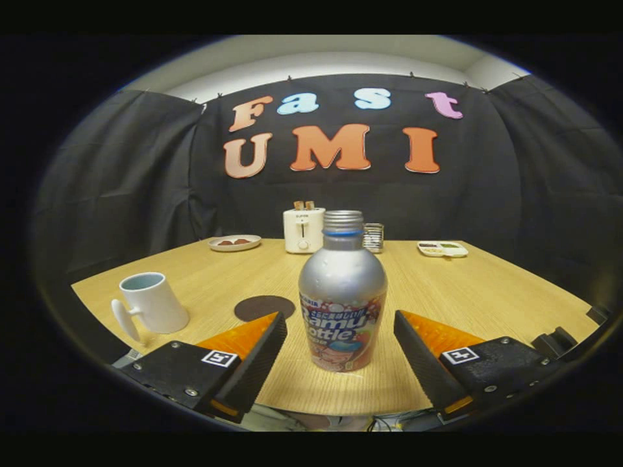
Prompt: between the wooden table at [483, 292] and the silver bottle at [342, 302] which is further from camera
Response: The wooden table is more distant.

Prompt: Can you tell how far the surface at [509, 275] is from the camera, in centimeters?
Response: Close to 33.7 centimeters.

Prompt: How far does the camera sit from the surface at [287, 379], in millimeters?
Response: 158 millimeters, roughly.

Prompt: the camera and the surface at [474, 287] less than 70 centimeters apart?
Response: yes

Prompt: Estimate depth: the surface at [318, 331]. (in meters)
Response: 0.156 meters, roughly.

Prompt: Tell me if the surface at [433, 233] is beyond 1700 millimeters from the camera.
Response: no

